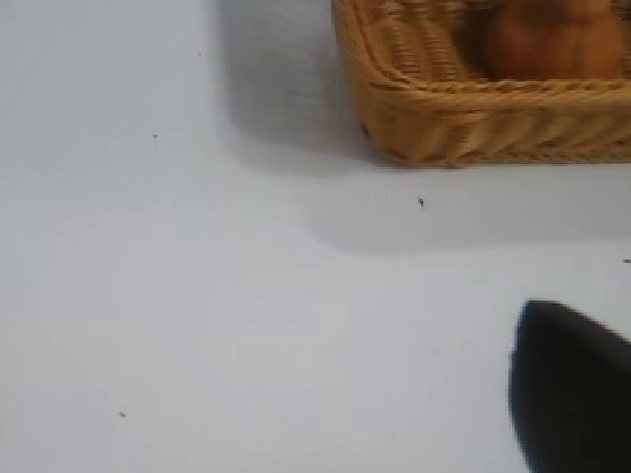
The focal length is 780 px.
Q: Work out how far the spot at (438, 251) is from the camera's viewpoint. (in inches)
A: 17.6 inches or so.
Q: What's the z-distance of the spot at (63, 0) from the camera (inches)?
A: About 21.3 inches.
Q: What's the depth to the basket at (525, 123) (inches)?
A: I'd estimate 17.2 inches.
